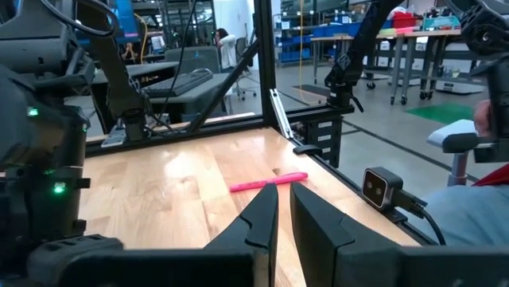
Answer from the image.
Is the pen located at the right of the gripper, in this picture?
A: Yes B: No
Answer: A
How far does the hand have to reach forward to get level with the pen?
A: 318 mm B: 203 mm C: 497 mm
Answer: A
